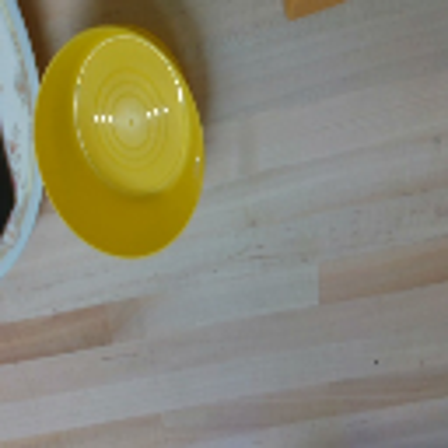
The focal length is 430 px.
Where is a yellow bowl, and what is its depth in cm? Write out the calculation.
Pixel: (120, 131)
Endpoints: (36, 143), (201, 143)
Size in the image = 201 - 36 = 165 px
Physical size ≈ 11.2 cm
Distance = focal length × physical size / size in the image = 430 × 11.2 / 165 = 29.2 cm
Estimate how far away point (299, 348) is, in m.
0.403
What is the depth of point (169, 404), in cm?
42.7
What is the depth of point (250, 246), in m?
0.364
